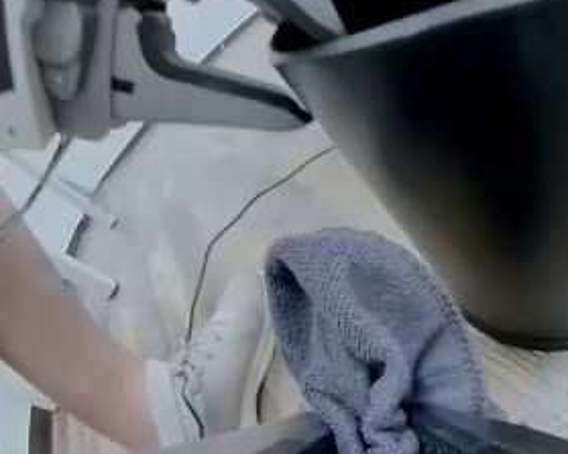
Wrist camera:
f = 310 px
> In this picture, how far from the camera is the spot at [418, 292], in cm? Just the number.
8.9
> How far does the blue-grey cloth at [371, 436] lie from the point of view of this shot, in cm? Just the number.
7.7
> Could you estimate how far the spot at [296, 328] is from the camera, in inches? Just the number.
4.2
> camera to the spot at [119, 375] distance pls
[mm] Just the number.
276
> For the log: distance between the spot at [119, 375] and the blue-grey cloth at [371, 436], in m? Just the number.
0.281
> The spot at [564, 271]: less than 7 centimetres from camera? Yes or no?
No.
